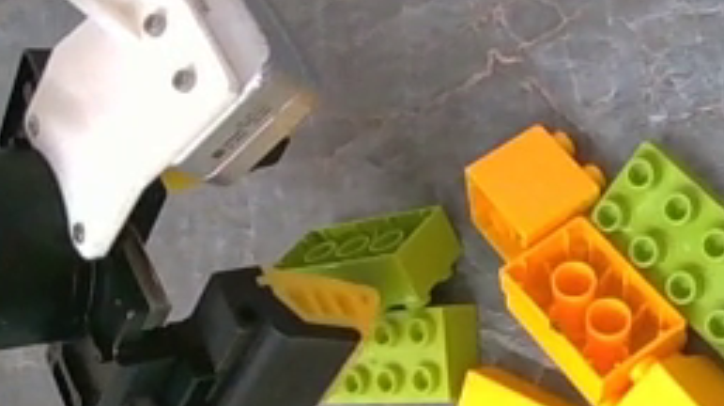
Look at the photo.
Is the smooth orange brick at pixel 528,187 slimmer than 50 millimeters? Answer: yes
Compared to the smooth orange brick at pixel 528,187, does the lime green brick at pixel 401,252 lie to the left or the right in this wrist-camera image? Answer: left
